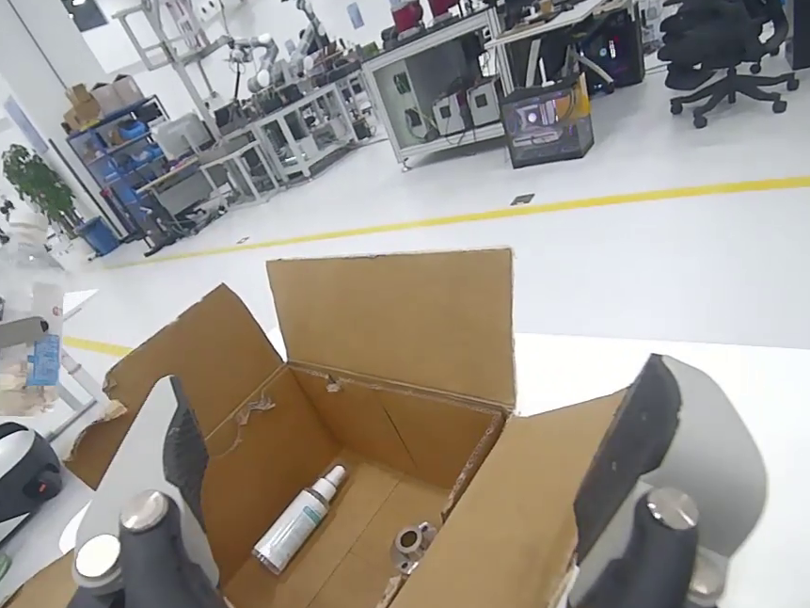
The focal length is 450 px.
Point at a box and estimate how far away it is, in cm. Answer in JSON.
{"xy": [397, 376], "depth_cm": 42.4}
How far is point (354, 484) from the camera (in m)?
0.564
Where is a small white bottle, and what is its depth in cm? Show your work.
Pixel: (305, 514)
Edge pixels: (264, 565), (342, 466)
Size in pixels = sqrt((342 - 264)^2 + (565 - 466)^2) = 126 px
Physical size ≈ 13.8 cm
Distance = focal length * physical size / size in pixels = 450 * 13.8 / 126 = 49.3 cm
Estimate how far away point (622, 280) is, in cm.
169.9
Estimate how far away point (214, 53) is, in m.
5.352
